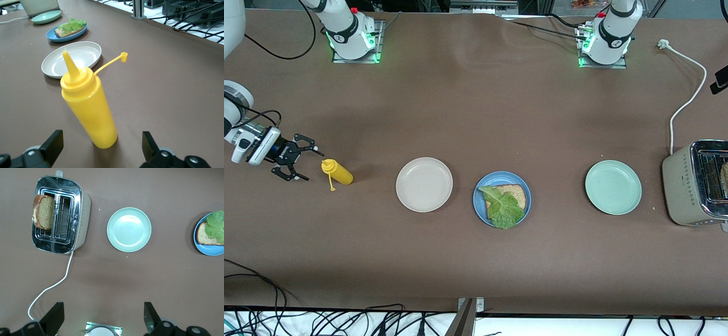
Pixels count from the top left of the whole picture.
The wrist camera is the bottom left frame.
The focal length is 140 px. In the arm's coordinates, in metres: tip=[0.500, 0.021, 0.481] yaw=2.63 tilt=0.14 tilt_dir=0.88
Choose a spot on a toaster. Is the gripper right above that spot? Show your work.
Toaster: at (82, 213)
Going straight down, the gripper lands at: (113, 244)
Offset right in the picture ≈ -0.102 m
Offset up in the picture ≈ 0.131 m
Picture right, in the arm's axes = (cos(yaw), sin(yaw)) = (cos(2.63), sin(2.63)) = (-0.872, 0.490)
Picture up, in the arm's axes = (-sin(yaw), cos(yaw)) = (-0.490, -0.872)
Move = offset right × picture right + offset up × picture up = -0.102 × (-0.872, 0.490) + 0.131 × (-0.490, -0.872) = (0.025, -0.164) m
New position = tip + move = (0.500, 0.021) + (0.025, -0.164) = (0.525, -0.143) m
Distance to move = √(0.025² + (-0.164)²) = 0.166 m
Lined up (within 0.02 m)? 0.166 ≥ 0.02, so no
